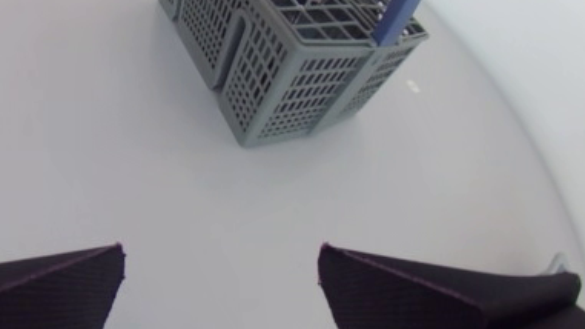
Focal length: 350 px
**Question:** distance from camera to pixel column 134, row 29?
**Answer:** 0.299 meters

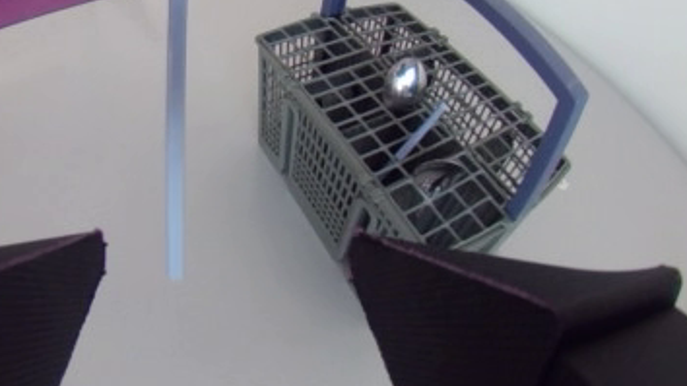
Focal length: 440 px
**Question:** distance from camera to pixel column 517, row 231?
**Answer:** 0.403 meters

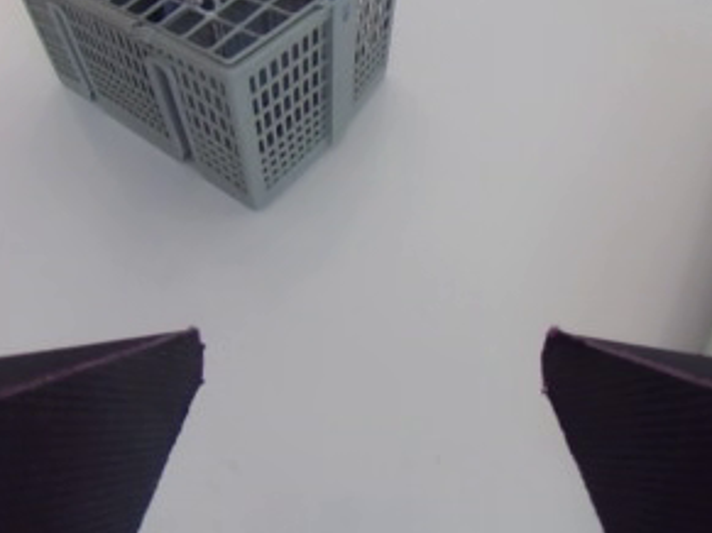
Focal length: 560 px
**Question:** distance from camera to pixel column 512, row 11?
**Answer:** 0.410 meters

